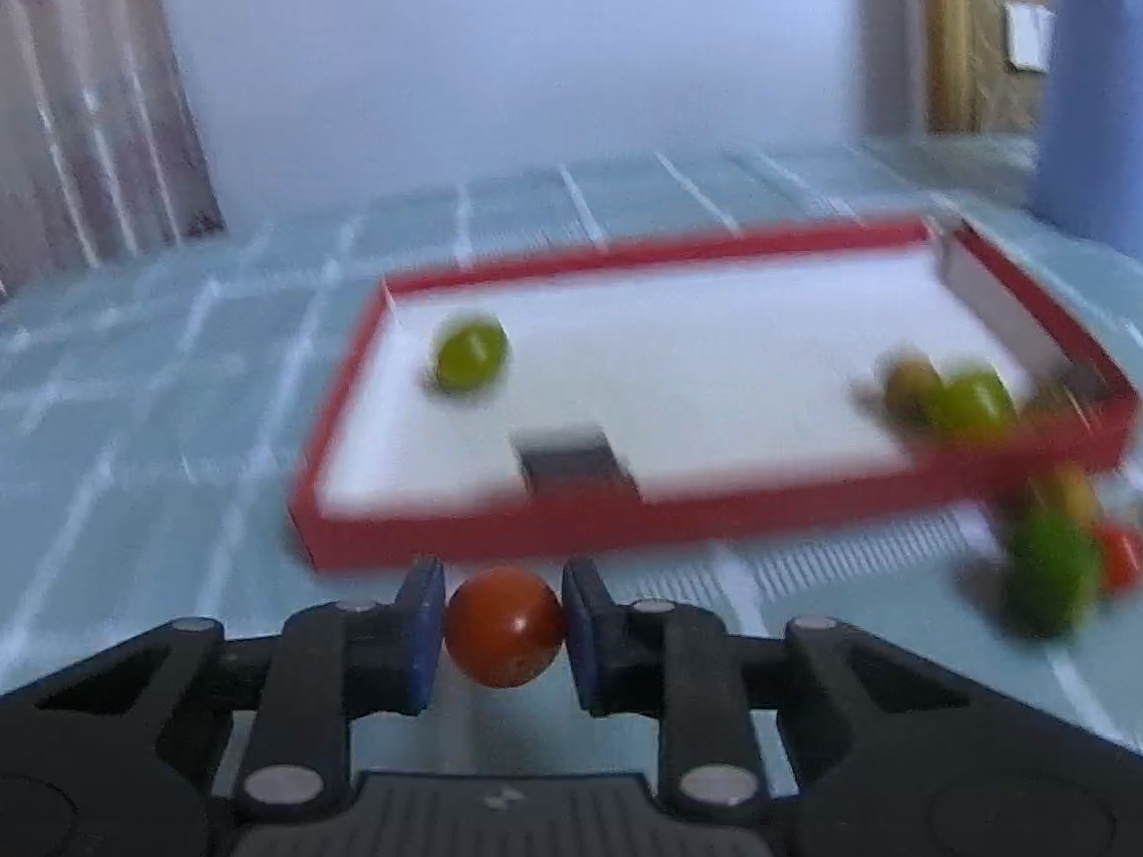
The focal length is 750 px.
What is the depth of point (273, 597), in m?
0.238
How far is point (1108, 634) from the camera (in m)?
0.162
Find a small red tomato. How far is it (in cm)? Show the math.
Location: (503, 614)
Endpoints: (469, 678), (537, 576)
Apparent size = √((537 - 469)² + (678 - 576)²) = 123 px
Physical size ≈ 2.3 cm
Depth = focal length · physical size / apparent size = 750 · 2.3 / 123 = 14.0 cm
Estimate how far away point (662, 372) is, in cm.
32.0
